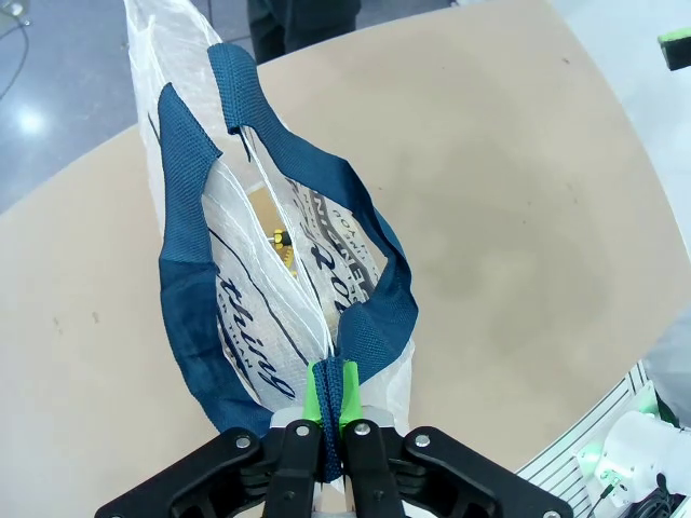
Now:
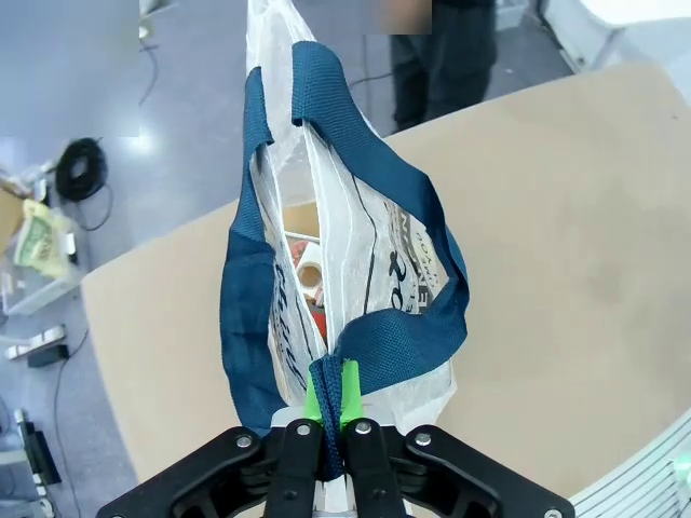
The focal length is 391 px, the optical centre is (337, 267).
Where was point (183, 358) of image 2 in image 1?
out of view
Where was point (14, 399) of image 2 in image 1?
out of view
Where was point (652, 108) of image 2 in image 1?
[534, 48]
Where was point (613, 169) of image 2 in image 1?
[474, 122]
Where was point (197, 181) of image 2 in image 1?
[58, 166]
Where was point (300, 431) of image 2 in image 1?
on the gripper
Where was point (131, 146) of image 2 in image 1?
out of view
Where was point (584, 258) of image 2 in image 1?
[429, 238]
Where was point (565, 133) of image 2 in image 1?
[406, 80]
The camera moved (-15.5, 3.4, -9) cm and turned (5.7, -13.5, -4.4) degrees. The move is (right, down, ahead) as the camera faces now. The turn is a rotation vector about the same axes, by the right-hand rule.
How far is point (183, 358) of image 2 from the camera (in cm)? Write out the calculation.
Match in image 1: out of view, so can't triangulate
Depth ~ 52.5 cm
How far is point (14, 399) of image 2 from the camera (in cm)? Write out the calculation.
Match in image 1: out of view, so can't triangulate
Depth ~ 160.6 cm
